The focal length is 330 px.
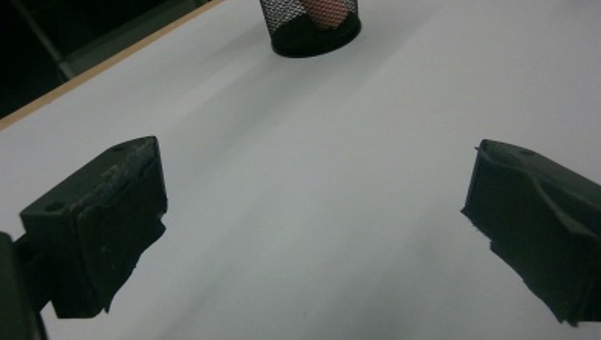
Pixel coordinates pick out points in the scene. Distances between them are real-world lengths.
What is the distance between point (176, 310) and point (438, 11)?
29.8cm

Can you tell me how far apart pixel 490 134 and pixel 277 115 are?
128 millimetres

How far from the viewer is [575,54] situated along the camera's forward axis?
204 millimetres

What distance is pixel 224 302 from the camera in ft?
0.450

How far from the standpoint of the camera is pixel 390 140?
0.611ft

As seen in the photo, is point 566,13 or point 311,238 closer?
point 311,238

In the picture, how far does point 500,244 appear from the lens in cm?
8.4

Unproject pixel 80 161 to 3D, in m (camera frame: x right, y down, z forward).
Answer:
(-0.166, -0.006, 0.242)

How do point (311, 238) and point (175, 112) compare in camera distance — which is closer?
point (311, 238)

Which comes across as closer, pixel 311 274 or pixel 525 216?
pixel 525 216

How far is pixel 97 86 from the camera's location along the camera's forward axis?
34.5 cm

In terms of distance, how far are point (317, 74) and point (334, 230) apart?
0.146 metres

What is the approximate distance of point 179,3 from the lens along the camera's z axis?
1663 millimetres

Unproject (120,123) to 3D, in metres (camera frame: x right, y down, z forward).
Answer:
(-0.152, -0.039, 0.272)

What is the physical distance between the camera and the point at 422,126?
0.188 meters

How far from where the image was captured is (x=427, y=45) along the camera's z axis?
0.250 m

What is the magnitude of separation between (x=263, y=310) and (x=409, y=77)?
0.575ft
